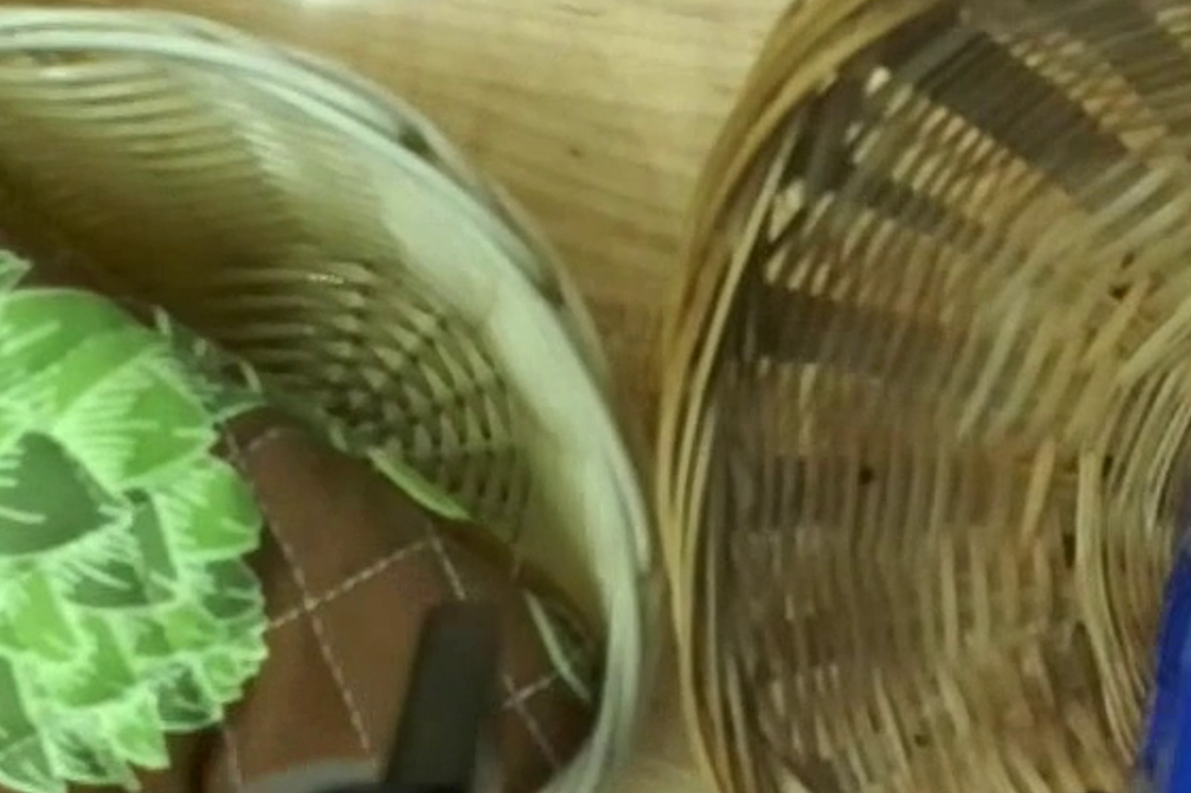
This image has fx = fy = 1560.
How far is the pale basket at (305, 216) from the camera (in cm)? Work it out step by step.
Actual size ≈ 13.2 cm
Opposite edges: (76, 9), (647, 692)
Size in the image = √((647 − 76)² + (692 − 9)²) = 890 px
Depth = focal length × actual size ÷ size in the image = 1560 × 13.2 ÷ 890 = 23.1 cm
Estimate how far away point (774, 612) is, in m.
0.223
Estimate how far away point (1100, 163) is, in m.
0.199
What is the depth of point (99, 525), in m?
0.220
